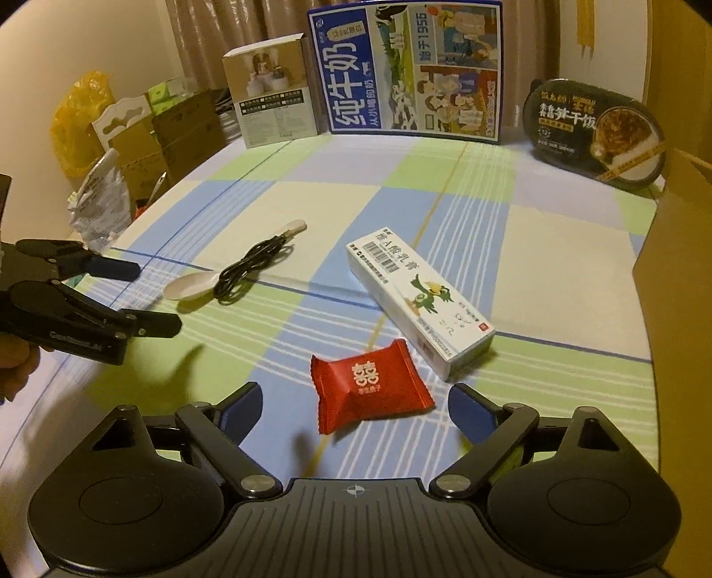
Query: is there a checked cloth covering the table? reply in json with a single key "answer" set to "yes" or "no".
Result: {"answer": "yes"}
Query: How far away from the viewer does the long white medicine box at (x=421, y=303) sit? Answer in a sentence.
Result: In this image, the depth of the long white medicine box at (x=421, y=303) is roughly 20.4 centimeters.
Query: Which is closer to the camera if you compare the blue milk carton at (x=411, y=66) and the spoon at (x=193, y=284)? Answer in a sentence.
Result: The nearer to the camera, of the blue milk carton at (x=411, y=66) and the spoon at (x=193, y=284), is the spoon.
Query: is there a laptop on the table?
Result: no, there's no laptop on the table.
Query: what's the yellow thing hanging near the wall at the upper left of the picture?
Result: it looks like a yellow plastic bag.
